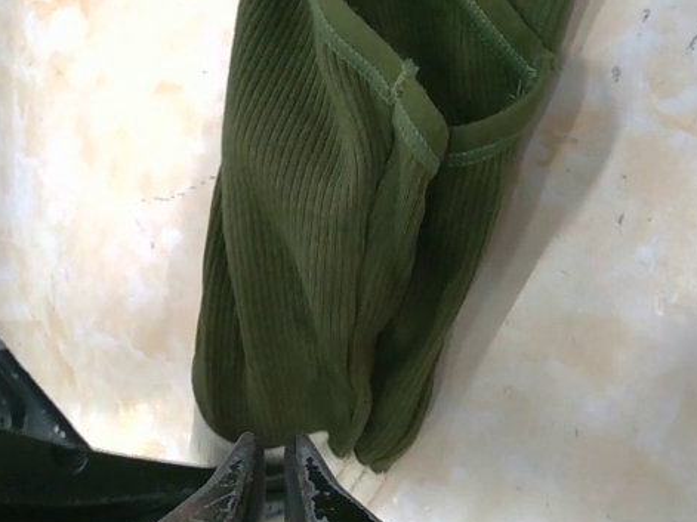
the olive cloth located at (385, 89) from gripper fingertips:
81 mm
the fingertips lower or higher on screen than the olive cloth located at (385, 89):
lower
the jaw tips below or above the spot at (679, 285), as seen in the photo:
below
